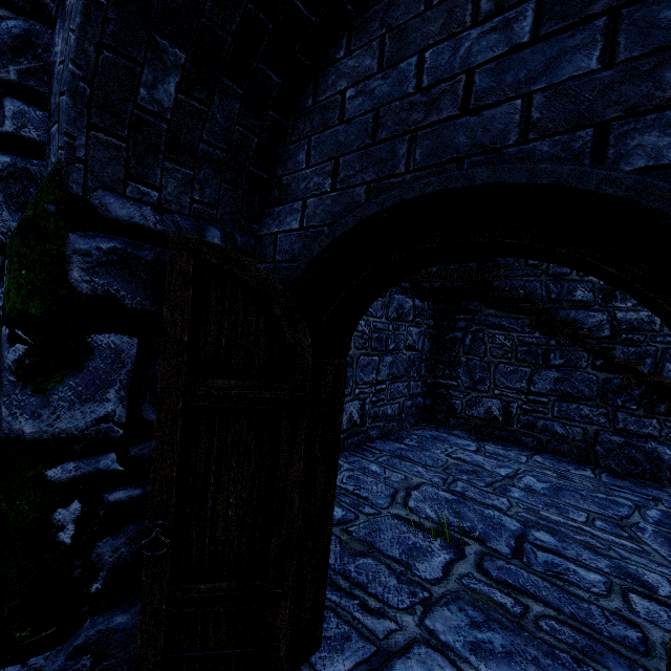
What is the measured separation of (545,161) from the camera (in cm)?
116

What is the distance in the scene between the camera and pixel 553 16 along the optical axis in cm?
124

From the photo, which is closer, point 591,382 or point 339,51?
point 339,51

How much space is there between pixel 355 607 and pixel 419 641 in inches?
20.6

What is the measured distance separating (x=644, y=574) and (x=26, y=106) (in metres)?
6.64

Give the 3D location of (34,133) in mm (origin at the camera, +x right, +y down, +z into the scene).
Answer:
(-1902, -1274, 2117)

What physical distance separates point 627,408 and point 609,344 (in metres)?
1.23

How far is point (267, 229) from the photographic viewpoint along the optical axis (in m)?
2.27

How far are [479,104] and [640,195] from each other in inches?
30.0

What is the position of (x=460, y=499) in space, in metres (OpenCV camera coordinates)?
(1.77, 2.31, 4.73)

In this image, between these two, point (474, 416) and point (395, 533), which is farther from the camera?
point (474, 416)

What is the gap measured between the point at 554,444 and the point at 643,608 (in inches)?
174

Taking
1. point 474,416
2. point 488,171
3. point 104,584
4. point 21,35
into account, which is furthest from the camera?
point 474,416

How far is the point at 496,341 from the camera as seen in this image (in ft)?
25.7

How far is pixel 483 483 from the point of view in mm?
5320

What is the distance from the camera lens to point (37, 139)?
213cm

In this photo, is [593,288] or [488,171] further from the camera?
[593,288]

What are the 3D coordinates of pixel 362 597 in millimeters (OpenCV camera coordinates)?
(227, 2219, 2846)

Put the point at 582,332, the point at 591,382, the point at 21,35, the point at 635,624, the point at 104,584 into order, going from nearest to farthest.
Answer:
the point at 104,584, the point at 21,35, the point at 635,624, the point at 582,332, the point at 591,382

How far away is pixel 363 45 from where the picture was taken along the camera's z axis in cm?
181

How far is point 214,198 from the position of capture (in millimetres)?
2064

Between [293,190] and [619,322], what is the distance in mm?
7197

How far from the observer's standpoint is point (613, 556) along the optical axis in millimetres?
3748
